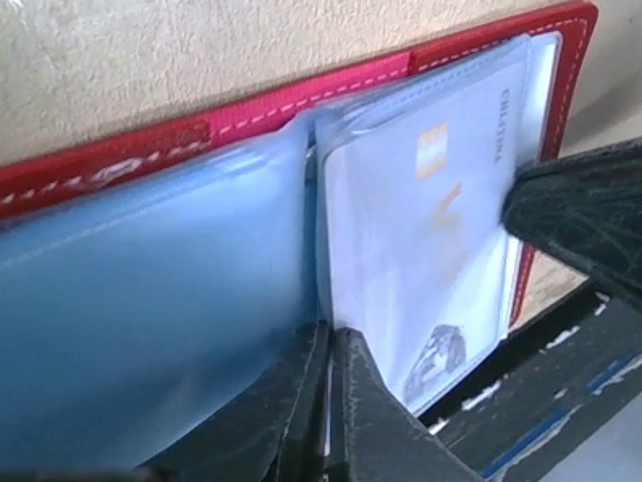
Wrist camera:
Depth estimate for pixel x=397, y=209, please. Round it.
About 14cm
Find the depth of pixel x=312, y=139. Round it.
About 12cm
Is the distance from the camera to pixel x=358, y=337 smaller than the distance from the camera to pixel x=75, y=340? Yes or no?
No
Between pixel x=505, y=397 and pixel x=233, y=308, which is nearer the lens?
Pixel x=233, y=308
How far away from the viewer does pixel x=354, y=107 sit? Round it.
About 12cm
